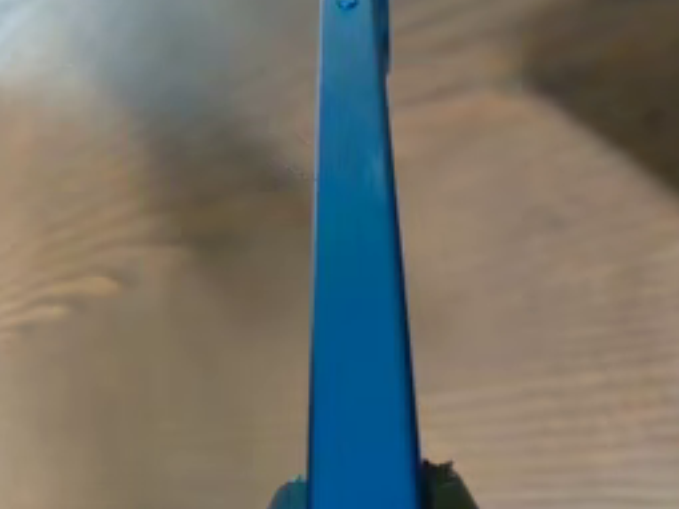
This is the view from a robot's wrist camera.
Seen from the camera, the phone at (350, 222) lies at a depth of 9.3 cm.
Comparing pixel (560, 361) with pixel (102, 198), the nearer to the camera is pixel (560, 361).
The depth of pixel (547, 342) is 23.4 cm.
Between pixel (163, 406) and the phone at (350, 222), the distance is 31.1 cm.
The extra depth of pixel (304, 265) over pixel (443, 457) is 6.0 cm.
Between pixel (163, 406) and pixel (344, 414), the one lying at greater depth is pixel (163, 406).
